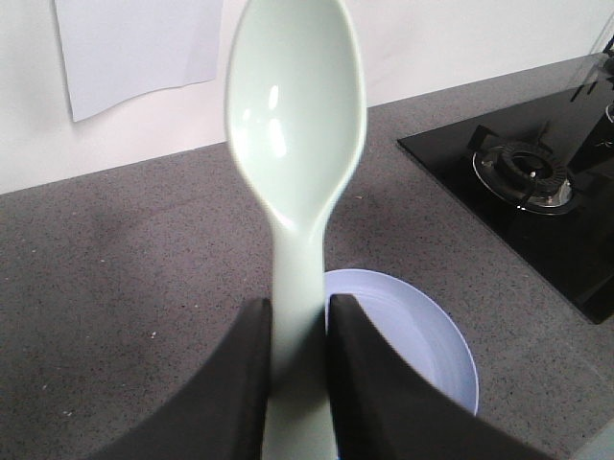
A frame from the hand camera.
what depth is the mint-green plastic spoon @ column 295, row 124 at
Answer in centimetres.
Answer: It's 13.5cm away.
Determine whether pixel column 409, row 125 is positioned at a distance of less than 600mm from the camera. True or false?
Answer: False
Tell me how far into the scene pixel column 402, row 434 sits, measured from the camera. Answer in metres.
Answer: Close to 0.064m.
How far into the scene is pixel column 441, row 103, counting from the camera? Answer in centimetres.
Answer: Roughly 93.5cm.
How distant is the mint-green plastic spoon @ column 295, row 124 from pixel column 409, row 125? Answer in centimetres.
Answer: They're about 76.4cm apart.
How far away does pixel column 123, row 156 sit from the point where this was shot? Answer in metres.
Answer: That's 0.658m.
